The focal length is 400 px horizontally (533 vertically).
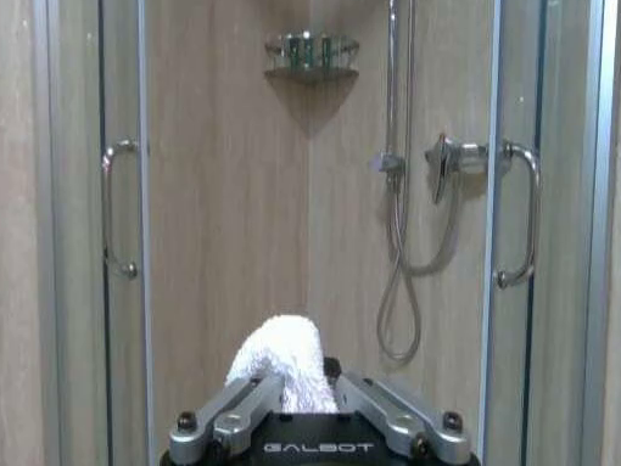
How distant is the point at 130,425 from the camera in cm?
58.9

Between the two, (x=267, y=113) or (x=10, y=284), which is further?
(x=267, y=113)

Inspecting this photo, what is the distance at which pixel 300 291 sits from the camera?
1.432 m

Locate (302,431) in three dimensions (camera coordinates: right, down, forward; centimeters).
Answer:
(-0.3, 5.2, 13.8)

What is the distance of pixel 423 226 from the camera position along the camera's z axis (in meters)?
1.136

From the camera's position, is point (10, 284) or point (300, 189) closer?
point (10, 284)

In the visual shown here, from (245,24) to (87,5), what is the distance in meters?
0.494

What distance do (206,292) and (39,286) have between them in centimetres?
43.4

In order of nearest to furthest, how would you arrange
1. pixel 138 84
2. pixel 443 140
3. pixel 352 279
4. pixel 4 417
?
pixel 138 84 → pixel 4 417 → pixel 443 140 → pixel 352 279

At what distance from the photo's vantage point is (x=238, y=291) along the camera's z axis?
1.232 meters

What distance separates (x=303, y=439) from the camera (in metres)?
0.133

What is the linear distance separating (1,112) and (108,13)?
0.405 metres

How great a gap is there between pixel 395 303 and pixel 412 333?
82mm

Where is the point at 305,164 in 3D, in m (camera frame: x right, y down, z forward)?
(-0.022, -0.182, 1.431)

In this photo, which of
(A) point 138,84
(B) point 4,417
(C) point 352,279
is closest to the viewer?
(A) point 138,84

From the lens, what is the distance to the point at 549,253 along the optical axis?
912mm

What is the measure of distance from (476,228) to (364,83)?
1.604ft

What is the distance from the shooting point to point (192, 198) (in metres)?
1.119

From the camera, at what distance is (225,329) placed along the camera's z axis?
120.2 cm

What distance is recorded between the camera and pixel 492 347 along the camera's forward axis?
22.42 inches

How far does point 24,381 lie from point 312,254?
88.5cm

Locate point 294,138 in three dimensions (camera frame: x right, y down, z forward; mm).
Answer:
(-60, -249, 1399)

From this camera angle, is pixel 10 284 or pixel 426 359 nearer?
pixel 10 284
